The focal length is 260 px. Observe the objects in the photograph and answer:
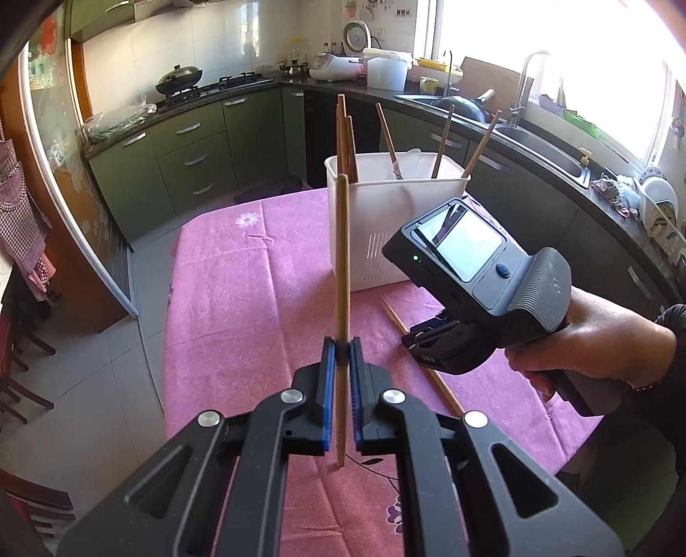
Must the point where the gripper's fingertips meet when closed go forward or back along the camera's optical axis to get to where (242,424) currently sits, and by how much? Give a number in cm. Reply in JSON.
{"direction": "back", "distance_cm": 6.2}

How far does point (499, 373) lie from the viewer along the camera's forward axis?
0.862 feet

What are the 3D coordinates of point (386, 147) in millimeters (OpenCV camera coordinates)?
(194, -570, 1009)

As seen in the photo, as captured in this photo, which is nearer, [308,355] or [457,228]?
[457,228]

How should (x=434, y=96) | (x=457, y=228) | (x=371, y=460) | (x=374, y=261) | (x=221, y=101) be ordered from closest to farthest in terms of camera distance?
(x=457, y=228) → (x=371, y=460) → (x=374, y=261) → (x=434, y=96) → (x=221, y=101)

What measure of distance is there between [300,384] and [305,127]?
1.63 m

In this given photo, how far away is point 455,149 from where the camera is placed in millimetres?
750

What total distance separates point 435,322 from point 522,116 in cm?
124.8

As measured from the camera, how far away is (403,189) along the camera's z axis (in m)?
0.23

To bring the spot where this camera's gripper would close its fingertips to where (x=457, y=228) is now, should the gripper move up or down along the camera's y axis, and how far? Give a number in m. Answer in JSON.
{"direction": "up", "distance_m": 0.073}

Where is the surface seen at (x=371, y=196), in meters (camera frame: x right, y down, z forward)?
(0.027, -0.075, 0.224)

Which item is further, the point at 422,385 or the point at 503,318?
the point at 422,385

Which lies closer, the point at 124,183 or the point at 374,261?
the point at 374,261

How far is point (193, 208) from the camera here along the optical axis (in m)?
1.57

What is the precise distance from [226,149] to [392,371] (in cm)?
170.0

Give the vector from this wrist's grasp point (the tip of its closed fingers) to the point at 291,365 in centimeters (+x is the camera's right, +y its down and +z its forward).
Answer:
(-5.3, 5.6, 14.2)

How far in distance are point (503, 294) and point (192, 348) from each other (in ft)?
1.05

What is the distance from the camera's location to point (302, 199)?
47.6 centimetres

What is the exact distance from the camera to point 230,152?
4.829ft

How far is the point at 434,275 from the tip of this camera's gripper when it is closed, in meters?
0.08

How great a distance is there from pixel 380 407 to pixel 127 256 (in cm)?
187.8

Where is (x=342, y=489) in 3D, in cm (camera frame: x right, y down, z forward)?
(0.2, 19.3, 18.9)

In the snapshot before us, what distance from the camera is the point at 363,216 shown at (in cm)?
24.2

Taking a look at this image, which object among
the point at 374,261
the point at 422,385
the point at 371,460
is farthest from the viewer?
the point at 374,261

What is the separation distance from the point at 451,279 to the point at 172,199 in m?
1.79

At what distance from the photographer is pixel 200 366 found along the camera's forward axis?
0.26 meters

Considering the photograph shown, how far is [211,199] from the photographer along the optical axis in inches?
63.64
